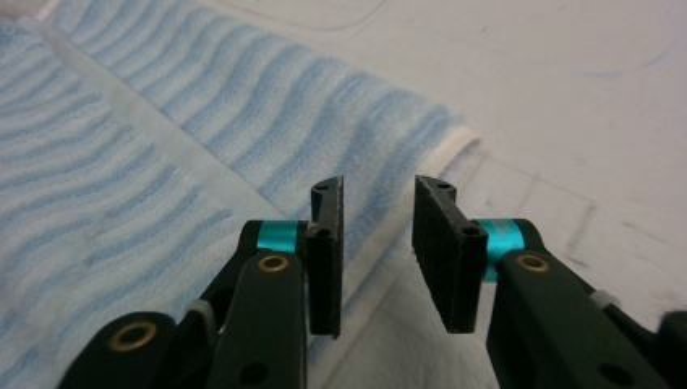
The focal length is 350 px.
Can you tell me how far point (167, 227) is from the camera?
12.8cm

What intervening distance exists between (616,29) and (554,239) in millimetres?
116

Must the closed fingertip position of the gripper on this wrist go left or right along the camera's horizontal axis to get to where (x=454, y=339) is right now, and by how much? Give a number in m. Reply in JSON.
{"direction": "right", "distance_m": 0.024}

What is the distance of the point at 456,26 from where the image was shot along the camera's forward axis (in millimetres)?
177

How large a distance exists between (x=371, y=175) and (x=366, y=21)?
0.110 metres

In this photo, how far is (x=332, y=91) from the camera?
0.520ft

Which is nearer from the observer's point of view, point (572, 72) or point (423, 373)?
point (423, 373)

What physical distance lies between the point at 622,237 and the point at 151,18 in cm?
26.8

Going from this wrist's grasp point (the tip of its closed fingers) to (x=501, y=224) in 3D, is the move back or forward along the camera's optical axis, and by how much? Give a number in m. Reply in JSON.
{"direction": "back", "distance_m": 0.033}

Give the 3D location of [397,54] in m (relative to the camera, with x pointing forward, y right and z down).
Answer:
(0.172, 0.027, -0.068)

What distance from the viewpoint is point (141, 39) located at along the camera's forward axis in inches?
8.28

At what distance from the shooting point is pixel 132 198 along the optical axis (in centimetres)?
14.6

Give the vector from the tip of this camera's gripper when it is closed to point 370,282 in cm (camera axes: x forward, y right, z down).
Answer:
(0.4, 0.0, 2.3)

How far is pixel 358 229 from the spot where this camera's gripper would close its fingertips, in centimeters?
1.4

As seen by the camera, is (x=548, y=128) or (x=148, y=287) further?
(x=548, y=128)

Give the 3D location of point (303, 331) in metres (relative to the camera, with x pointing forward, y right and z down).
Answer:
(0.055, -0.006, 0.022)

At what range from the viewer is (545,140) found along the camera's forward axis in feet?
0.445

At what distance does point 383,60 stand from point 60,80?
18.7 centimetres

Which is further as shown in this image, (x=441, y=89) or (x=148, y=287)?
(x=441, y=89)

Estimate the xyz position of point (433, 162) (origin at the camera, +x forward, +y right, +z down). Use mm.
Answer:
(120, 31, -11)

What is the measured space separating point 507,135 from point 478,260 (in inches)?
3.42

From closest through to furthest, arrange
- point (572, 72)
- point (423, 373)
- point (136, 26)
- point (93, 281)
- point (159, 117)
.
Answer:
point (423, 373), point (93, 281), point (572, 72), point (159, 117), point (136, 26)

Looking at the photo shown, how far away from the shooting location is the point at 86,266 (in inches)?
5.28

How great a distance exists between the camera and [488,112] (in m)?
0.146

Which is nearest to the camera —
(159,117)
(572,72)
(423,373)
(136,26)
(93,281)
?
(423,373)

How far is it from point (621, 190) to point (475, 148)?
0.165ft

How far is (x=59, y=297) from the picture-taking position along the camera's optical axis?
0.423ft
